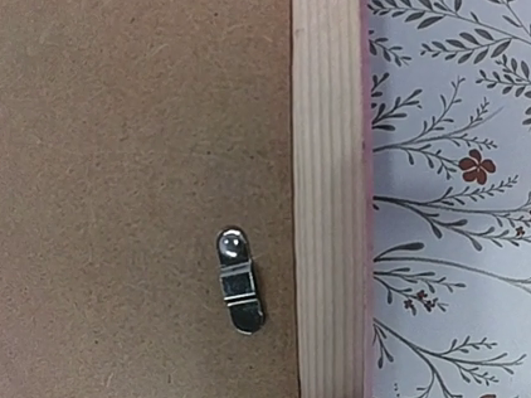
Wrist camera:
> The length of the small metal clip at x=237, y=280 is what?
3.5 cm
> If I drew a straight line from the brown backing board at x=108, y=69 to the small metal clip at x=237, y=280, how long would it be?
9.6 cm
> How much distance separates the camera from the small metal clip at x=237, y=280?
13.8 cm
